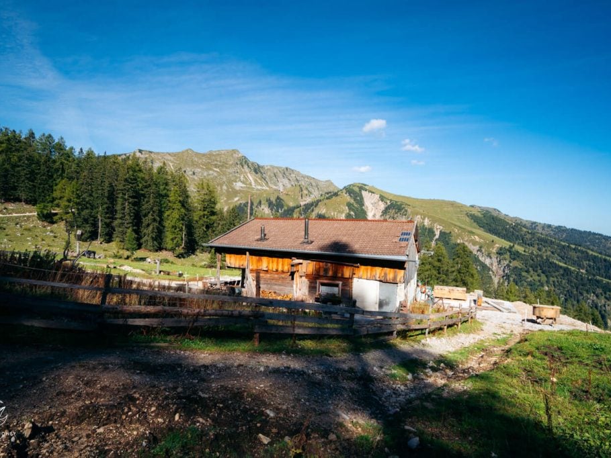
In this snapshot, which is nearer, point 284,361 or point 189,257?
point 284,361

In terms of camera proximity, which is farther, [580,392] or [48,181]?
[48,181]

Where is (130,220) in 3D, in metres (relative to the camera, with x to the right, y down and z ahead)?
(-35.94, -1.67, 63.78)

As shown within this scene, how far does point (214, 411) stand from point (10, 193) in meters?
94.2

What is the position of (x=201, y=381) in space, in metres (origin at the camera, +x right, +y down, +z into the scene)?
(-2.30, 3.37, 6.86)

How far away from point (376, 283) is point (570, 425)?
595 inches

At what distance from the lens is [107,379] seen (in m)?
6.13

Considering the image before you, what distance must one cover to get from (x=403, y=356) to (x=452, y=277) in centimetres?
5970

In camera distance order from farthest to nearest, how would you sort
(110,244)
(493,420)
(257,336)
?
(110,244)
(257,336)
(493,420)

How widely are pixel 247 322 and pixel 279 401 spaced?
4.33 metres

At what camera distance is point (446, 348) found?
600 inches

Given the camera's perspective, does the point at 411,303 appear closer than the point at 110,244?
Yes

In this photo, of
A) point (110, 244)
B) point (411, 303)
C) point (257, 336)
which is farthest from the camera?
point (110, 244)

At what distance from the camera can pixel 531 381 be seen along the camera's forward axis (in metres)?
10.2

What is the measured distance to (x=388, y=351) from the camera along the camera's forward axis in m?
12.7

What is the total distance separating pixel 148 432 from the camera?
501 cm

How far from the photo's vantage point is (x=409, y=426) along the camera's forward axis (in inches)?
267

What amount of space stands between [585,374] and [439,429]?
758 cm

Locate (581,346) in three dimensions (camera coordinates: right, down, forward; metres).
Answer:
(12.37, 5.27, 14.25)

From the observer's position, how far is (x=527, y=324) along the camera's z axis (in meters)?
27.2

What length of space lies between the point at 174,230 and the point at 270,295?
45757mm

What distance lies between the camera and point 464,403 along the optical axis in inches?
319

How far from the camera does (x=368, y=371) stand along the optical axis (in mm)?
9952
